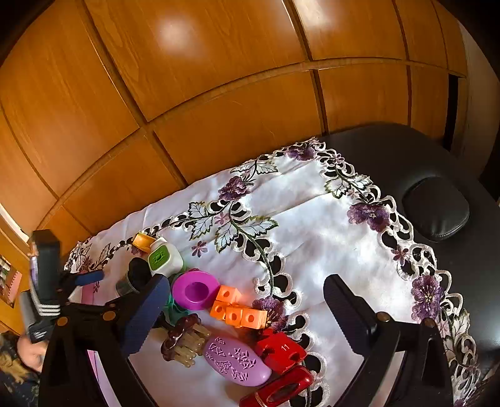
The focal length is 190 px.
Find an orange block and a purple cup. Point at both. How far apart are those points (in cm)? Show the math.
Orange block: pixel (228, 294), depth ≈ 20.3 cm
Purple cup: pixel (195, 290), depth ≈ 21.2 cm
Offset in the image plane ≈ 4.0 cm
Depth offset = 21.2 - 20.3 = 0.9 cm
Straight-line distance = √(offset in the image plane² + depth offset²) = √(4.0² + 0.9²) = 4.1 cm
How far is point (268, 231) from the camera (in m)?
0.261
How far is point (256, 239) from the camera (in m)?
0.259
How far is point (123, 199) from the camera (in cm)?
44.1
